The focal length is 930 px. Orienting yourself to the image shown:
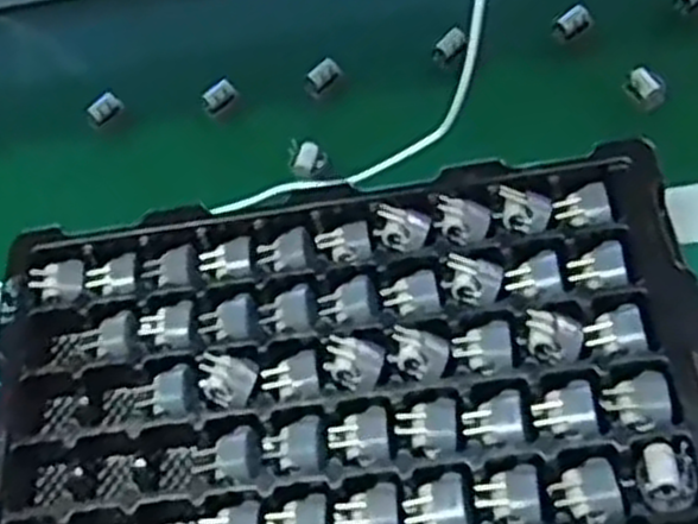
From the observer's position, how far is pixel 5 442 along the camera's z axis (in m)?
0.462

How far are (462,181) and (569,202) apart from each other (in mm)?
58

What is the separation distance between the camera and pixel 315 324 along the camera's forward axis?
0.484m

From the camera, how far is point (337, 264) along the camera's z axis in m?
0.499

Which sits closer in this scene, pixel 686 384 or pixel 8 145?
pixel 686 384

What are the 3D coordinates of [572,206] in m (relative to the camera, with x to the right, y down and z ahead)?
(0.120, -0.030, 0.499)

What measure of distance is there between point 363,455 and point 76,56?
1120 mm

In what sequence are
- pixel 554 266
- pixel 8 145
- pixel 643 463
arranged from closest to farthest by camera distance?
pixel 643 463 → pixel 554 266 → pixel 8 145

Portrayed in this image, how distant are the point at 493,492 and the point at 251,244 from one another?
18.5 centimetres

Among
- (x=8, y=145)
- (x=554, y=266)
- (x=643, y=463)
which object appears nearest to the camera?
(x=643, y=463)

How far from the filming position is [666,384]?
0.434 meters

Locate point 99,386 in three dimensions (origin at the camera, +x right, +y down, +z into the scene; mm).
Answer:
(-130, 65, 487)

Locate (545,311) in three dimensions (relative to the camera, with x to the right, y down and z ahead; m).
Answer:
(0.097, 0.025, 0.465)

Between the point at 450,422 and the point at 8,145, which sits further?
the point at 8,145

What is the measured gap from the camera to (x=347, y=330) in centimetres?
48.3

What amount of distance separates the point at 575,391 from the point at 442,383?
2.45 inches

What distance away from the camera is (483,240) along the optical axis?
1.593 ft

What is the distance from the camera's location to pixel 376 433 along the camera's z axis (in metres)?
0.445

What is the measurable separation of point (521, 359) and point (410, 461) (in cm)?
7.7

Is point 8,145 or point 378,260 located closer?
point 378,260

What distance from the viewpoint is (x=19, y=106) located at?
4.834 feet

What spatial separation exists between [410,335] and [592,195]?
12.5 centimetres

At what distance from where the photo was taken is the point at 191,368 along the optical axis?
18.76 inches
